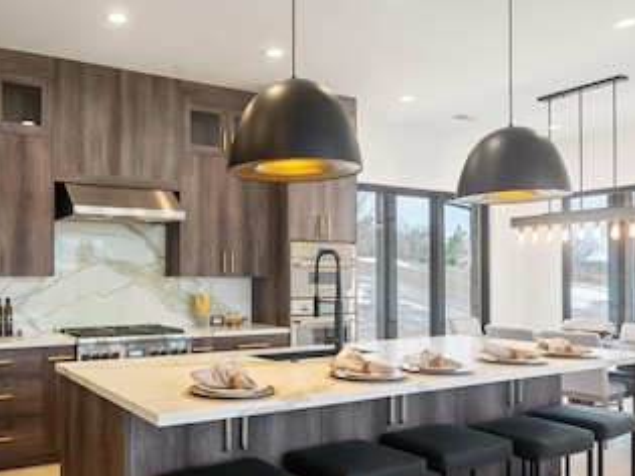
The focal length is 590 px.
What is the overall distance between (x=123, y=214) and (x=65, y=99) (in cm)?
98

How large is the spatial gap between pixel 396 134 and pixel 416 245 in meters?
1.31

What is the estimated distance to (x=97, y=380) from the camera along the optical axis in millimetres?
2353

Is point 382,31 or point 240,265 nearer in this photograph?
point 382,31

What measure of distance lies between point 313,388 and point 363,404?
0.62 metres

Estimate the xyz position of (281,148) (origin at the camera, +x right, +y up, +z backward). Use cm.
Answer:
(-15, 34, -231)

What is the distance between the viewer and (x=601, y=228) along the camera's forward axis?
24.4ft

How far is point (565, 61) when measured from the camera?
5018 mm

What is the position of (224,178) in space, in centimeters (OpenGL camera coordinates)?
(-84, 52, -520)

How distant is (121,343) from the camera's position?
13.3 feet

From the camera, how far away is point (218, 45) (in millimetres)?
4324

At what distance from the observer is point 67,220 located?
4575 millimetres

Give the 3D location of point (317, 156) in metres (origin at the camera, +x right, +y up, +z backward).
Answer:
(-0.02, 0.31, -2.33)

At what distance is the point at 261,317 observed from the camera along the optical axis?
18.2ft

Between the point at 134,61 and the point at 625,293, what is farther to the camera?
the point at 625,293

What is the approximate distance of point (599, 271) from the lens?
25.2ft

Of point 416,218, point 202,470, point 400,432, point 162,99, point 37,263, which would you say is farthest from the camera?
point 416,218

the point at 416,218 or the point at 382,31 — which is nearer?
the point at 382,31

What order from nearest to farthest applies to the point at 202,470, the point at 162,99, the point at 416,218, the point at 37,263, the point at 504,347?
the point at 202,470 → the point at 504,347 → the point at 37,263 → the point at 162,99 → the point at 416,218

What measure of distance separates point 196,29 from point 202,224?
166 cm

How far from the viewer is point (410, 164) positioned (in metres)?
7.15

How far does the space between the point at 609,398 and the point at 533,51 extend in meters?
2.72

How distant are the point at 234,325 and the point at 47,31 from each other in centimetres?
279
